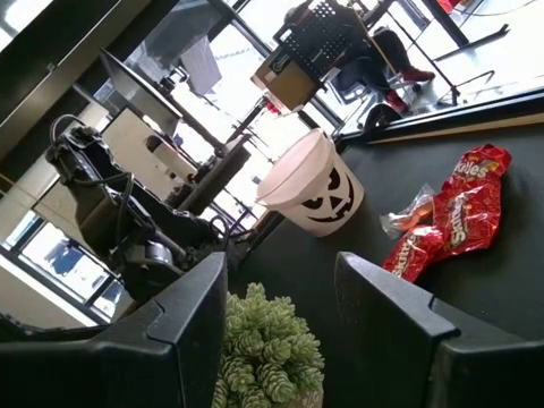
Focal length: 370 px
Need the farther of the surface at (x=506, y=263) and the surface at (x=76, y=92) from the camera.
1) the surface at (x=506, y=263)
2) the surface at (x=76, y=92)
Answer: 2
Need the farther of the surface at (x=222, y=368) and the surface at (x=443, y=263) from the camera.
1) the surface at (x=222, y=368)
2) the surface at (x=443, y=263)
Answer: 2
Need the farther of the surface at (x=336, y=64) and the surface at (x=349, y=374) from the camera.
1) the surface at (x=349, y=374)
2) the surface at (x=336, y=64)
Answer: 2
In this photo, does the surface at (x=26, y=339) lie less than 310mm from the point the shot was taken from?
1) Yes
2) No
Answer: 2
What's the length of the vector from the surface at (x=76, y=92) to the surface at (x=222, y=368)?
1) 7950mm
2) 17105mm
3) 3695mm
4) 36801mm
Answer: 3
